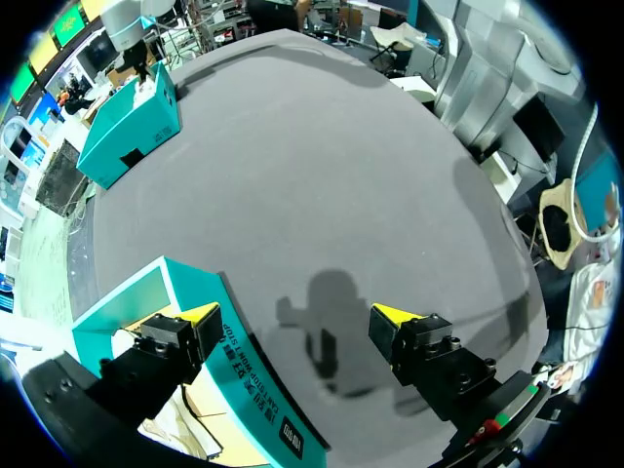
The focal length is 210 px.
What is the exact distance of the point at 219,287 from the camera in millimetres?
281

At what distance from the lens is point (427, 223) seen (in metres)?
0.318

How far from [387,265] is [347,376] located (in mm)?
184

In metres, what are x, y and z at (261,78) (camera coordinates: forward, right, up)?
(0.470, -0.128, 0.454)

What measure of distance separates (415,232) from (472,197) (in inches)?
7.35

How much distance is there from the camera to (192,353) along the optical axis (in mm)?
67

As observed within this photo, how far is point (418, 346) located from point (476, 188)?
45.8cm

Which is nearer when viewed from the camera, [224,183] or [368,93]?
[224,183]

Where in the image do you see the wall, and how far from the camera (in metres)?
[245,362], 0.213 metres

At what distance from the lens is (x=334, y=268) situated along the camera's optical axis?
30.3 centimetres

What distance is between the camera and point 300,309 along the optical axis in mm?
287

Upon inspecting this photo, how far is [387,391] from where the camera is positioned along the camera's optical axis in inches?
9.32

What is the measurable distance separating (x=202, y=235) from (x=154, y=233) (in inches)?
4.83

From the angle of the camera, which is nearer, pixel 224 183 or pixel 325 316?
pixel 325 316

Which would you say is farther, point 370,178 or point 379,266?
point 370,178

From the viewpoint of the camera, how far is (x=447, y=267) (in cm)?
29.3

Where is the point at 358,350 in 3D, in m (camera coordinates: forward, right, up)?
(0.264, 0.078, -0.173)

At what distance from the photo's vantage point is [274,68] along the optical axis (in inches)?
19.21
